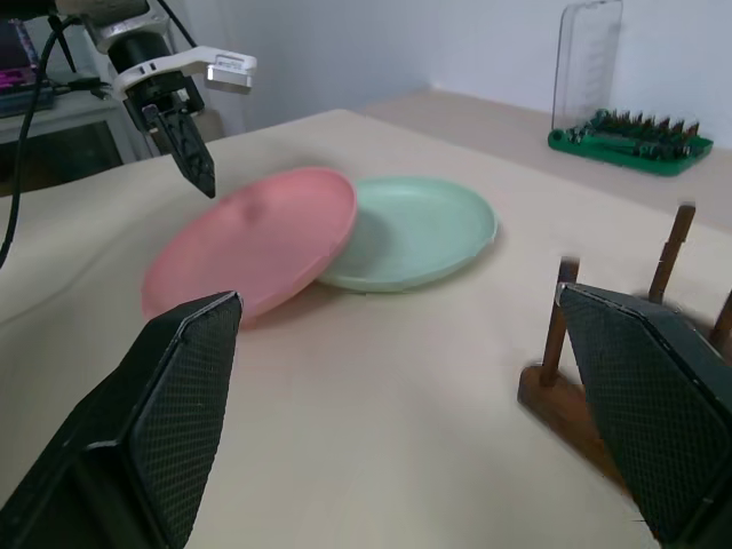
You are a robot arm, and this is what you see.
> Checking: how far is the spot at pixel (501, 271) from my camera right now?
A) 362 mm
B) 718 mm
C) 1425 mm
A
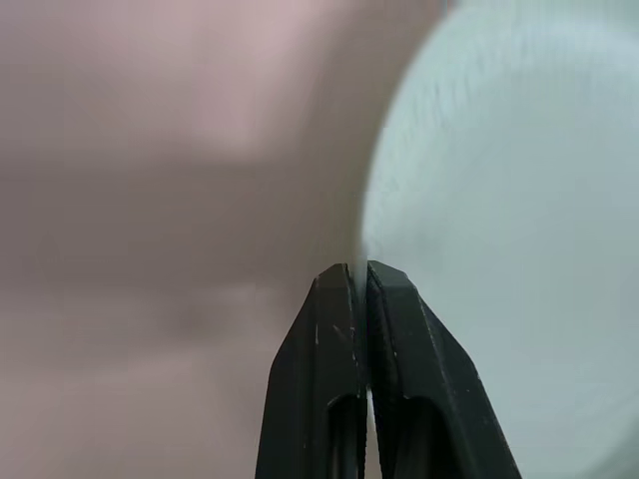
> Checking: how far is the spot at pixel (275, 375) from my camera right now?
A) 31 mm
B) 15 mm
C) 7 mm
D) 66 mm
D
